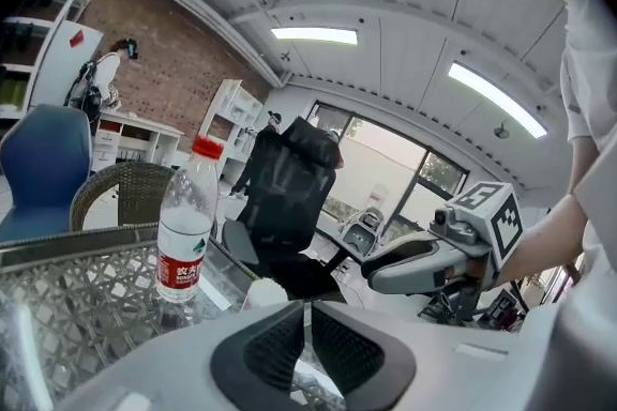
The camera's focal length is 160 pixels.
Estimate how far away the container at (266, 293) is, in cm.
22.1
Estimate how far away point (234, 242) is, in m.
0.42
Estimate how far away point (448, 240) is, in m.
0.15
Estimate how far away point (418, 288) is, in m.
0.14
